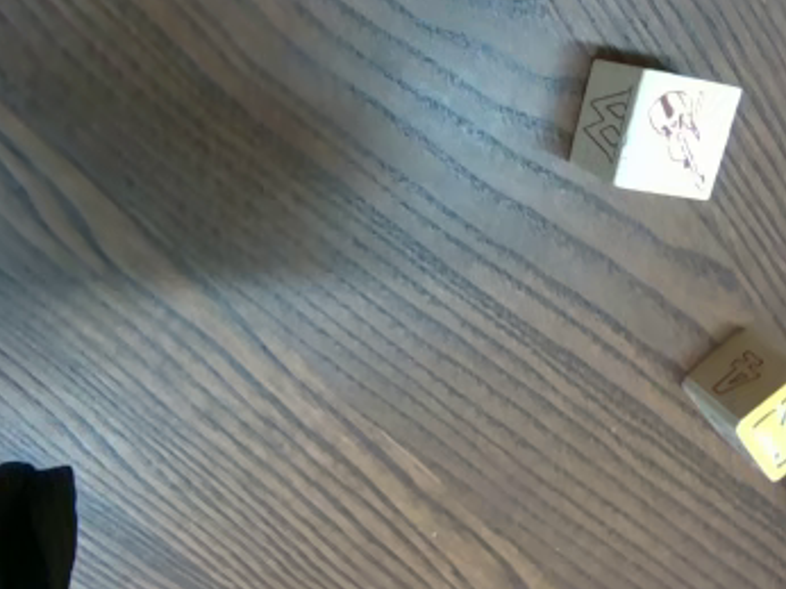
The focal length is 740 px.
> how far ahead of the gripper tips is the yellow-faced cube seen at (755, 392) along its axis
About 11.5 centimeters.
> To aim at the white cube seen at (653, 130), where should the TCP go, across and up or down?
Shift it 6.2 centimeters to the right and 1.6 centimeters up.
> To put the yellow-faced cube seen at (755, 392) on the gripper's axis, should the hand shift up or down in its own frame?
In the end effector's frame, pointing straight at the yellow-faced cube seen at (755, 392) requires the gripper to move down.
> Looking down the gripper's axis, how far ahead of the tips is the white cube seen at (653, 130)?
Approximately 11.1 centimeters.
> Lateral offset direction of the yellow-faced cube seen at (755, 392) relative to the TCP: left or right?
Right, judging by the image.
